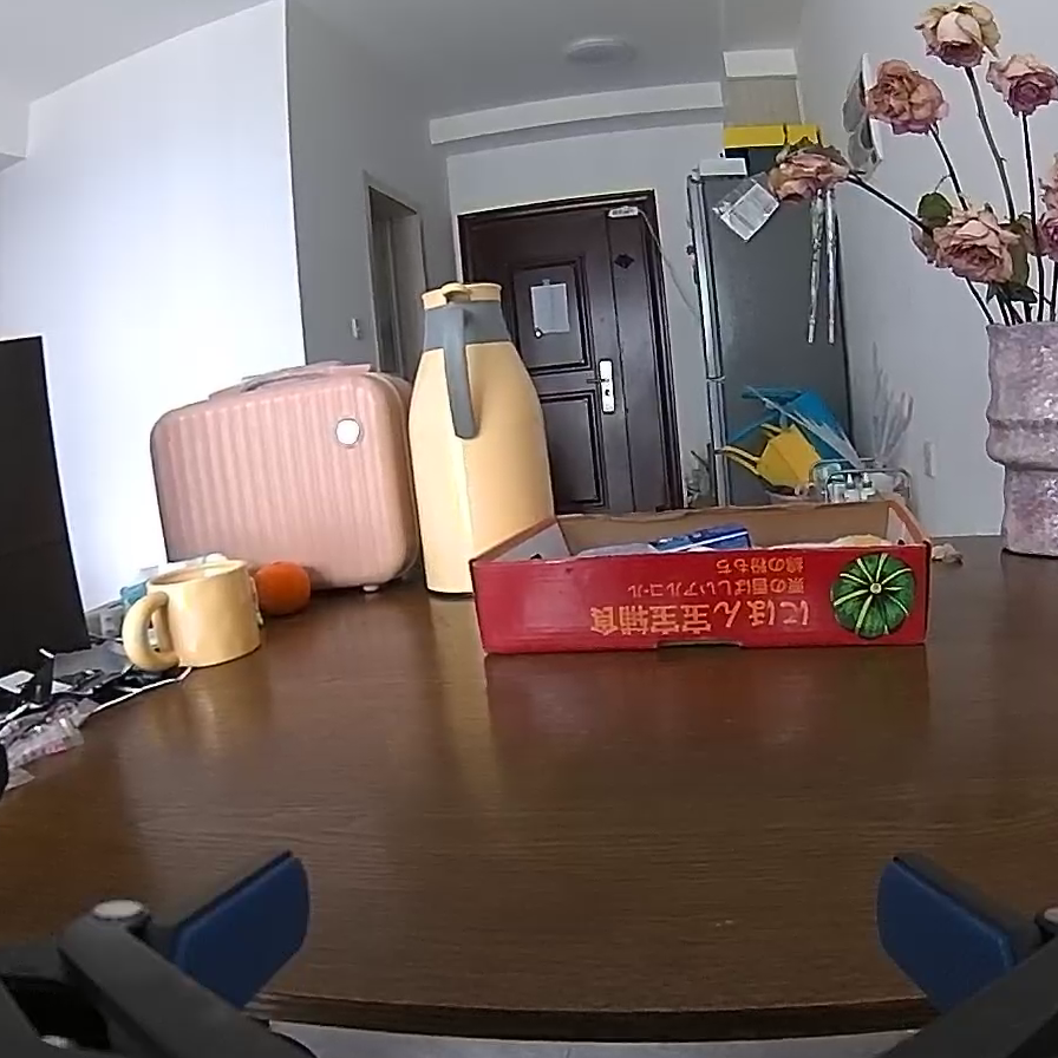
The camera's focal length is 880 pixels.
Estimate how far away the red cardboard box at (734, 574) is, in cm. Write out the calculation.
True size ≈ 32.4 cm
Edges: (474, 580), (928, 571)
Apparent size = sqrt((928 - 474)^2 + (580 - 571)^2) = 454 px
Depth = focal length * true size / apparent size = 880 * 32.4 / 454 = 62.8 cm
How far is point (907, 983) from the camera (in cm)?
25.2
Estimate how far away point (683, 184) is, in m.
4.61
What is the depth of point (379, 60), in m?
3.38
